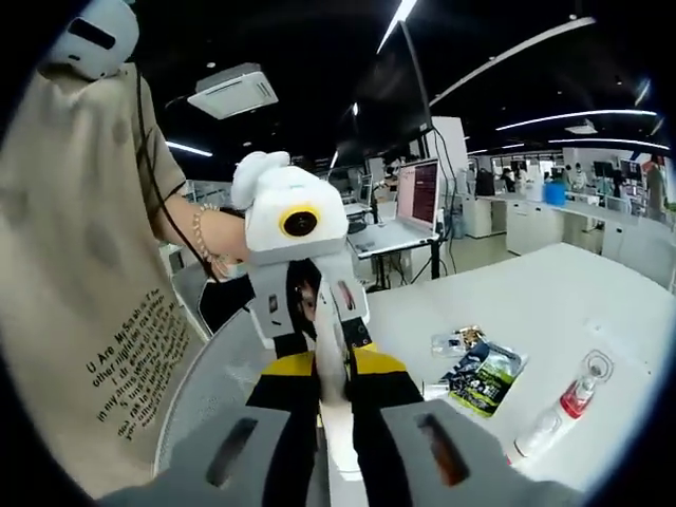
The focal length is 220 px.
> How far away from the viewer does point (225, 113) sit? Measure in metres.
approx. 2.300 m
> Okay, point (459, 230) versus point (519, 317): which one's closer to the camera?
point (519, 317)
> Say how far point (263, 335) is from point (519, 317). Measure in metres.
approx. 0.519 m
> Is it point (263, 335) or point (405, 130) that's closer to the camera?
point (263, 335)
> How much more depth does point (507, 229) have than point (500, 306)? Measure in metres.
approx. 1.927 m
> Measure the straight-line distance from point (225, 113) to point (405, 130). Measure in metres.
approx. 2.898 m
